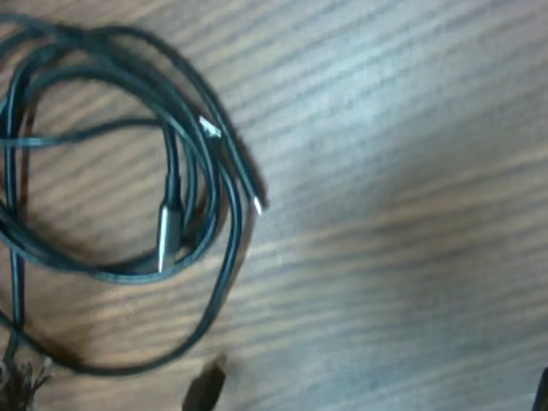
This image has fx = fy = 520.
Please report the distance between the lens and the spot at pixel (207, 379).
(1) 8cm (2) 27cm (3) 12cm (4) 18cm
2
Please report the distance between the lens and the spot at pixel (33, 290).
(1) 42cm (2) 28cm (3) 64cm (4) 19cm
2
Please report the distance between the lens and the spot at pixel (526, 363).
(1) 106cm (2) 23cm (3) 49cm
2
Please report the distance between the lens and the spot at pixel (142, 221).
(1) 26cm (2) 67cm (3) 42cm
1
